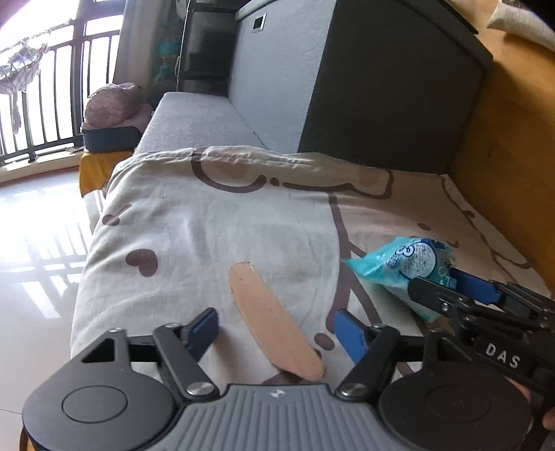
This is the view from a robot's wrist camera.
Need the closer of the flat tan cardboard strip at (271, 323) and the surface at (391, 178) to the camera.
The flat tan cardboard strip at (271, 323).
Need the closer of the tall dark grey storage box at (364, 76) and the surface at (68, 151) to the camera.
The tall dark grey storage box at (364, 76).
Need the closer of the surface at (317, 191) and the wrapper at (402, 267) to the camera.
The wrapper at (402, 267).
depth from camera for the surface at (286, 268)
About 20.5 cm.
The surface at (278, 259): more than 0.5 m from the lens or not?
No.
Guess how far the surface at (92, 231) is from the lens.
About 93.0 cm.
